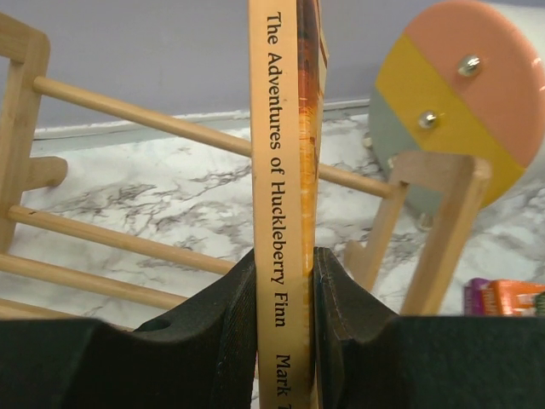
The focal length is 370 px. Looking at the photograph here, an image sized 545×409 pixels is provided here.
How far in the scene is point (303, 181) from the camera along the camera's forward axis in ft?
0.385

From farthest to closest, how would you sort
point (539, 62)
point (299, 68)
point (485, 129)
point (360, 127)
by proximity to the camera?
1. point (360, 127)
2. point (485, 129)
3. point (539, 62)
4. point (299, 68)

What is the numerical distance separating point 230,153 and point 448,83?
0.278 meters

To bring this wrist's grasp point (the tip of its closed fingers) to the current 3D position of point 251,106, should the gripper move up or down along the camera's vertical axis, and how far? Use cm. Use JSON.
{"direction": "up", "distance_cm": 5.1}

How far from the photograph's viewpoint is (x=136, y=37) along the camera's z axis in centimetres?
41.3

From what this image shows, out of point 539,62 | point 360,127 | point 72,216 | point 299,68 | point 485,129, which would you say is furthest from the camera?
point 360,127

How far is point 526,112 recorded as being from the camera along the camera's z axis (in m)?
0.324

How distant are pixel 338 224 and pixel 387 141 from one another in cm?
13.7

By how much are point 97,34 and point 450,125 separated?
38.7 centimetres

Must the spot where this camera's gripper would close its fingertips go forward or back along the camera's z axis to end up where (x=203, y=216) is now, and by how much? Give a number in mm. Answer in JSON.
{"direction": "forward", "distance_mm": 289}

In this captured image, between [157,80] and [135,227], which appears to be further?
[157,80]

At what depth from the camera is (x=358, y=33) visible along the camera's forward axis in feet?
1.697

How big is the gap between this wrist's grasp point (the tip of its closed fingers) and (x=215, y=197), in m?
0.318

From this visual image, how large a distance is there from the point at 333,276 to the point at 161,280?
1.027ft

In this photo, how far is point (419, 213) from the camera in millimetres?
508

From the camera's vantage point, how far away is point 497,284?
10.61 inches

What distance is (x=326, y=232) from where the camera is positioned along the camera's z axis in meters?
0.461

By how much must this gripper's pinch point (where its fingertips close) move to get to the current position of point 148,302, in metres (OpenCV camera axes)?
(-0.115, 0.066, 0.186)

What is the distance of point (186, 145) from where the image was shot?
19.37 inches

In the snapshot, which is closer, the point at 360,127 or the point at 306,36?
the point at 306,36

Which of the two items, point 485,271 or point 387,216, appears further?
point 485,271

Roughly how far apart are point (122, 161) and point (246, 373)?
1.330ft

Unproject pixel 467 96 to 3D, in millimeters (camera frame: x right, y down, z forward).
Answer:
(205, -114, 372)

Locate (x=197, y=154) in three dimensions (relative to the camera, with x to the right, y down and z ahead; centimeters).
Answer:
(-9.5, -6.4, 48.6)

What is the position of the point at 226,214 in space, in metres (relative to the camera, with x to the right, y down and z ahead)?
(-0.053, 0.012, 0.446)

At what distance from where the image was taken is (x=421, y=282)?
0.239 m

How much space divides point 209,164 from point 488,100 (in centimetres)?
32.8
